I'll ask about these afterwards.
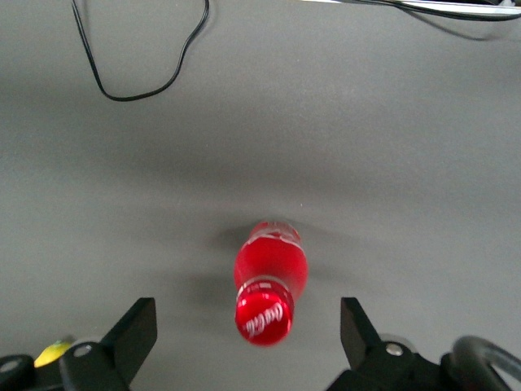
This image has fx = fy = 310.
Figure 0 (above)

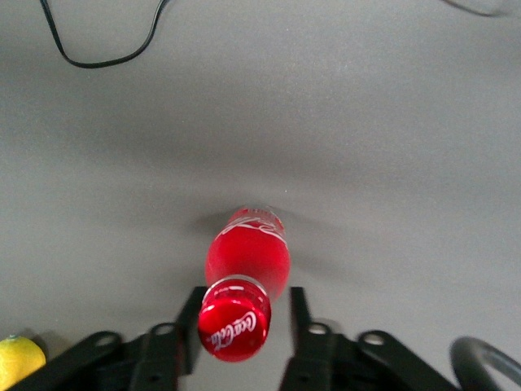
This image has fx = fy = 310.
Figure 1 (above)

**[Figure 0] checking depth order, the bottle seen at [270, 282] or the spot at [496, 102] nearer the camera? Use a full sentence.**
Comparing the bottle seen at [270, 282] and the spot at [496, 102], the smaller distance from the camera belongs to the bottle seen at [270, 282].

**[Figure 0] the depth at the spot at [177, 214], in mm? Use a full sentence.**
The distance between the lens and the spot at [177, 214] is 325 millimeters.

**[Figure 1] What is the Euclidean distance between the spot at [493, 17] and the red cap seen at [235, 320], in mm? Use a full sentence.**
The red cap seen at [235, 320] lies at a distance from the spot at [493, 17] of about 340 millimeters.

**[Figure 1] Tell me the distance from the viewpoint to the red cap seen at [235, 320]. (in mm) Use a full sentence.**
The image puts the red cap seen at [235, 320] at a depth of 110 millimeters.

